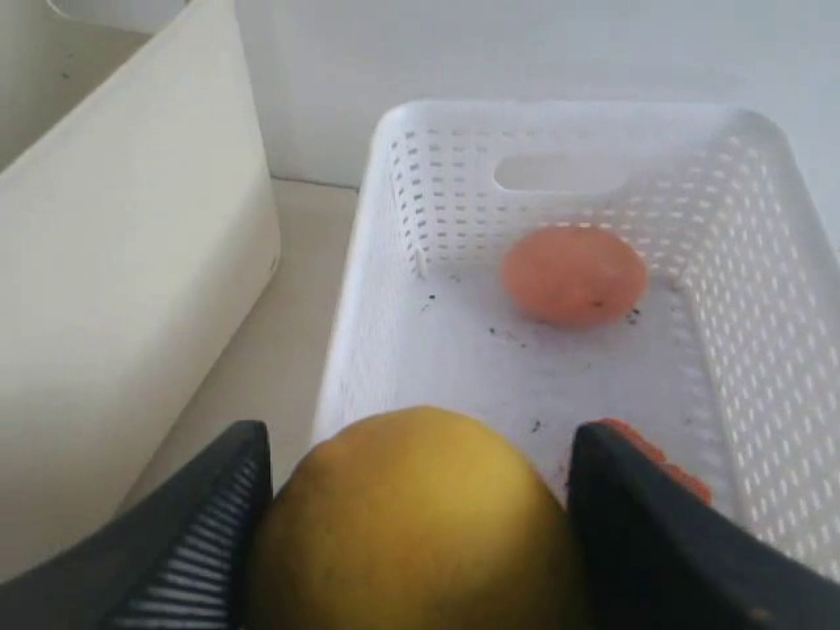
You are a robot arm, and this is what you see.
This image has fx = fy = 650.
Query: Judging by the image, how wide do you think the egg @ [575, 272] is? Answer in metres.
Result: ~0.061 metres
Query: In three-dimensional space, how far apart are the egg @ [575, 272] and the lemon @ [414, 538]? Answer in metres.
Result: ~0.198 metres
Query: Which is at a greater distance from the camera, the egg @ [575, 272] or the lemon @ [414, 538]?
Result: the egg
